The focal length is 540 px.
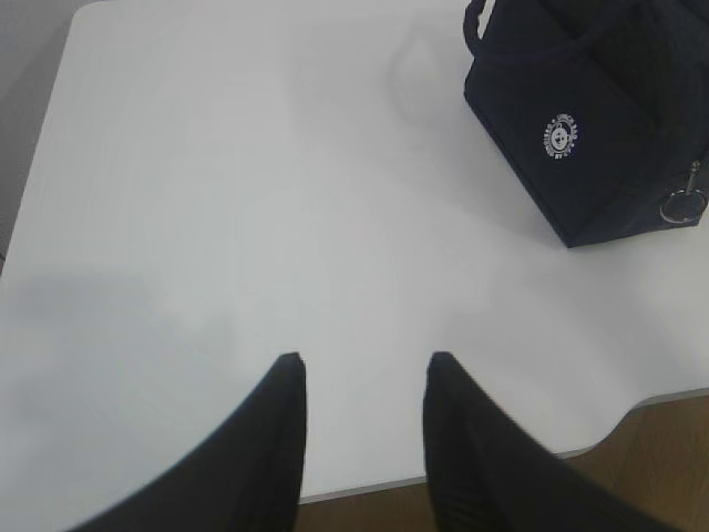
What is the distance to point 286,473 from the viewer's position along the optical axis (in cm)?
9.4

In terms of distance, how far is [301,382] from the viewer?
10.6cm

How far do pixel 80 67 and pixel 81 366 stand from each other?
14.89 inches

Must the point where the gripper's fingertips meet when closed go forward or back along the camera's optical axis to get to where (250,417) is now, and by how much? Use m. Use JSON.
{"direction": "back", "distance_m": 0.032}

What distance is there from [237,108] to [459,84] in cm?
23.1

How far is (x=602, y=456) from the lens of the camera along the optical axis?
1.163ft

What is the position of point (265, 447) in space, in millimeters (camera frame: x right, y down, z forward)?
(-13, 29, 80)

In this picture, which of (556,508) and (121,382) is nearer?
(556,508)

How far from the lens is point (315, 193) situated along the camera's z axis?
48.5 cm

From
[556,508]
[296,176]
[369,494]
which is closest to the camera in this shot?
[556,508]

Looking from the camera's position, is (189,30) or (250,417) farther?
(189,30)

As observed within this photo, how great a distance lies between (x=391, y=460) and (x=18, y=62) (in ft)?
1.913

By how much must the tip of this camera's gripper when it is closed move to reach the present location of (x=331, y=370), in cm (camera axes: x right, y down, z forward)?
(-1.8, 5.4, 26.1)

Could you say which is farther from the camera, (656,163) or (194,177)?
(194,177)

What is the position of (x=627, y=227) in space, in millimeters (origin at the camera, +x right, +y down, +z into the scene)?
(205, -15, 414)

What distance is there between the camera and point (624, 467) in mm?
351

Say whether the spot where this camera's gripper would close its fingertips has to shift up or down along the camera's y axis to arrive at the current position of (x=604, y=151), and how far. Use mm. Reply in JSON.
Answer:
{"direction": "up", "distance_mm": 100}

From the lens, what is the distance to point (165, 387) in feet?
1.239

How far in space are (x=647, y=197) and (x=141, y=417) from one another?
37.6cm

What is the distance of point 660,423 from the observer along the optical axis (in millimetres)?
362

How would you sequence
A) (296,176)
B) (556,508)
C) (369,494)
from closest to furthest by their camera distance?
(556,508) < (369,494) < (296,176)

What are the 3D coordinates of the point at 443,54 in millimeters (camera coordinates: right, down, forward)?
(98, -214, 606)

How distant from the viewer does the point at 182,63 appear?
0.611m

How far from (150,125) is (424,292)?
32.7cm

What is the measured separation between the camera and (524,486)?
0.070 meters

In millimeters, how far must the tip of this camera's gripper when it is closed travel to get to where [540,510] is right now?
59

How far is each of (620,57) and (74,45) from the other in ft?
1.906
